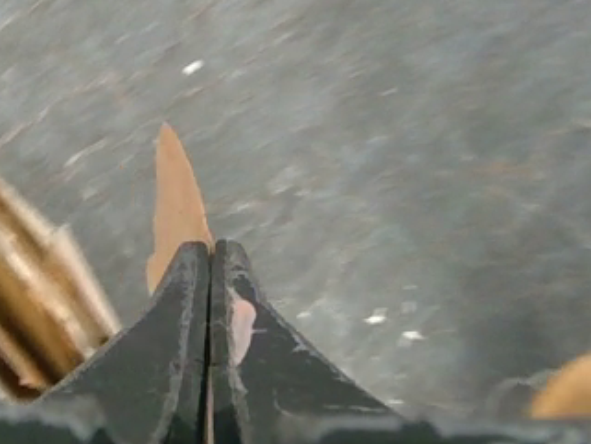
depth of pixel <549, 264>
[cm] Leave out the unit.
55.0
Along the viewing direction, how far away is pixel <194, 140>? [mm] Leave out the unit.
518
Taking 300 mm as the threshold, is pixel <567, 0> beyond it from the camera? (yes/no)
yes
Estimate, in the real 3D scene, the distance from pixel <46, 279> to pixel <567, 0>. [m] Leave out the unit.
0.441
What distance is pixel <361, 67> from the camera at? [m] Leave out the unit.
0.556
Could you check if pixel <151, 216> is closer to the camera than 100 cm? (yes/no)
yes
